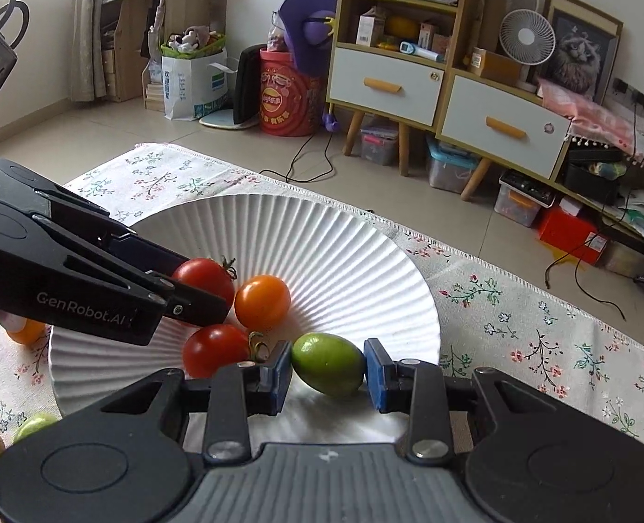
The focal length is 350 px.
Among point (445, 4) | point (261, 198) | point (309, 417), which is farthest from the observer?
point (445, 4)

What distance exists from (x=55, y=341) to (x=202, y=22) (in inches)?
70.08

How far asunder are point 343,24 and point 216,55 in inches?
25.62

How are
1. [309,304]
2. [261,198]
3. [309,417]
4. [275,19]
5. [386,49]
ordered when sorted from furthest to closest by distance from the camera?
[275,19] > [386,49] > [261,198] > [309,304] > [309,417]

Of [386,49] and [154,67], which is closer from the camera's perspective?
[386,49]

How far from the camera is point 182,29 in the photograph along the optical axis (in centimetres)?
127.5

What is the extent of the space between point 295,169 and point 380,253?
3.039ft

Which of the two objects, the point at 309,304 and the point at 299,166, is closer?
the point at 309,304

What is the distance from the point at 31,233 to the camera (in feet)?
0.28

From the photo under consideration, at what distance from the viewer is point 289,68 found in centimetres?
110.8

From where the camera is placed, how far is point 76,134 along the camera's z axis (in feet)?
4.32

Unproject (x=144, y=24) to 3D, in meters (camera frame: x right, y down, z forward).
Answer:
(-1.052, -1.408, 1.492)

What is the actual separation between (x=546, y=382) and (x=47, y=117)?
2542 mm

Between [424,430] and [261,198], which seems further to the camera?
[261,198]

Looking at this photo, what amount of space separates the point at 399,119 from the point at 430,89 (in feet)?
0.47

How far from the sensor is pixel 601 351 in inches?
8.22

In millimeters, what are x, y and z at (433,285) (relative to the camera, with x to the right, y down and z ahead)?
(83, 18, 250)

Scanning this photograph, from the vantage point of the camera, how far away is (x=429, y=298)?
0.18 metres

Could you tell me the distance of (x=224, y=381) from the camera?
0.09 m

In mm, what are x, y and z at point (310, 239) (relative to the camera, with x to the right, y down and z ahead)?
(-8, -15, 234)

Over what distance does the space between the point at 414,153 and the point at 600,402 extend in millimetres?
1046

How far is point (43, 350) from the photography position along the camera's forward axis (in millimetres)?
171

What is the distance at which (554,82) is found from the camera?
82.9 cm
